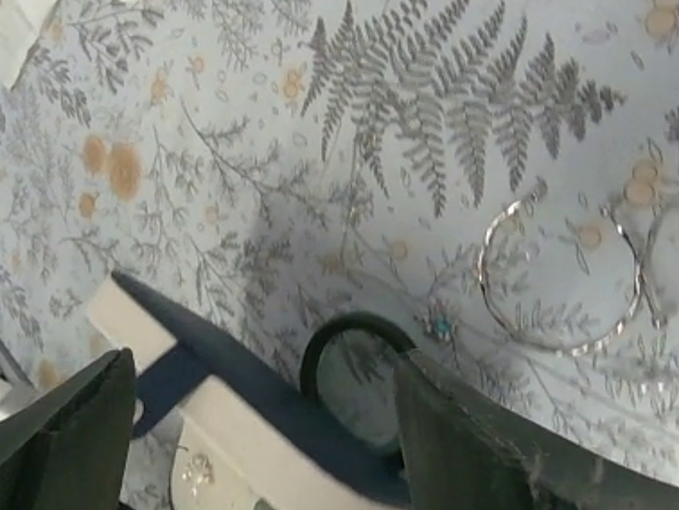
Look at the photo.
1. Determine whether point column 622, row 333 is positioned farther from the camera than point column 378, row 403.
nope
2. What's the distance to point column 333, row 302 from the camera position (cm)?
In this image, the depth of point column 333, row 302 is roughly 36.5 cm.
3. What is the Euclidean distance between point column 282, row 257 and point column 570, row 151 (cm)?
The distance separating point column 282, row 257 and point column 570, row 151 is roughly 16.3 cm.
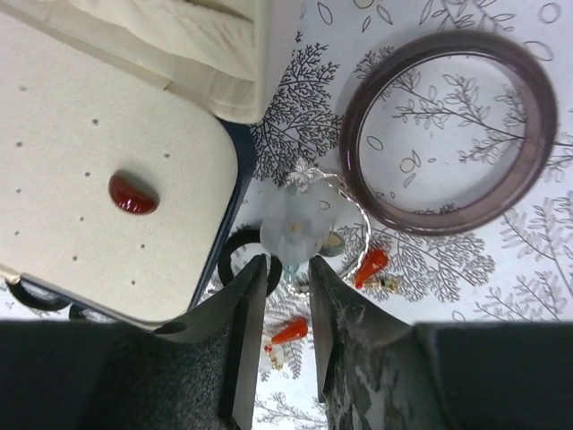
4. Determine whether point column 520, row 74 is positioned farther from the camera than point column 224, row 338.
yep
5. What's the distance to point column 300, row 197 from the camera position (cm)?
In this image, the depth of point column 300, row 197 is roughly 15.1 cm.
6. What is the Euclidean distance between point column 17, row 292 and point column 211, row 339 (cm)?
The distance separating point column 17, row 292 and point column 211, row 339 is roughly 20.0 cm.
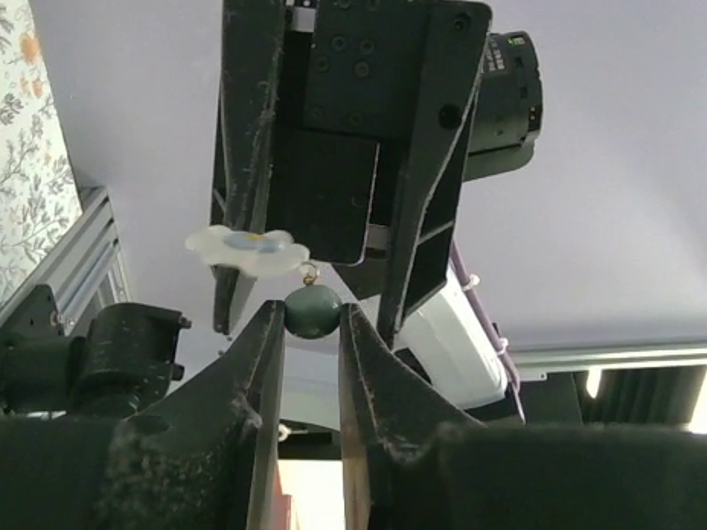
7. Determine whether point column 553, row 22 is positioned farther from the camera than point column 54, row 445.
yep
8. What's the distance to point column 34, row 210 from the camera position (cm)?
In this image, the depth of point column 34, row 210 is roughly 55.4 cm.
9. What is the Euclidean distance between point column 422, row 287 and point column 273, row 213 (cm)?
The distance separating point column 422, row 287 and point column 273, row 213 is roughly 6.3 cm.
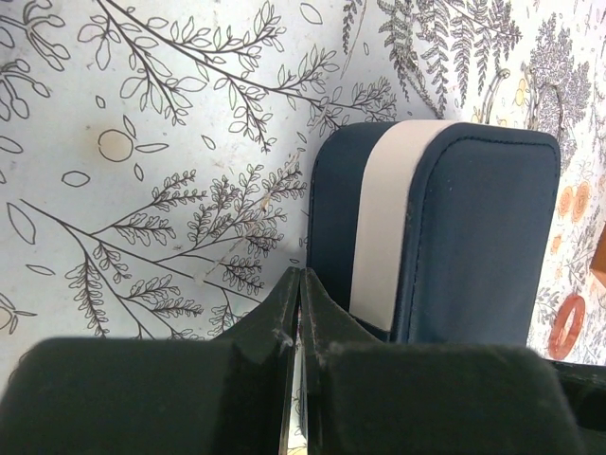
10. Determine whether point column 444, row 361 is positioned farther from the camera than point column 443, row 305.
nope
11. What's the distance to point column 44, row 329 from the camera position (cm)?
In this image, the depth of point column 44, row 329 is roughly 10.2 cm.
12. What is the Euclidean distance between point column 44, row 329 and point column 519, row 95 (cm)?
The distance separating point column 44, row 329 and point column 519, row 95 is roughly 27.2 cm.
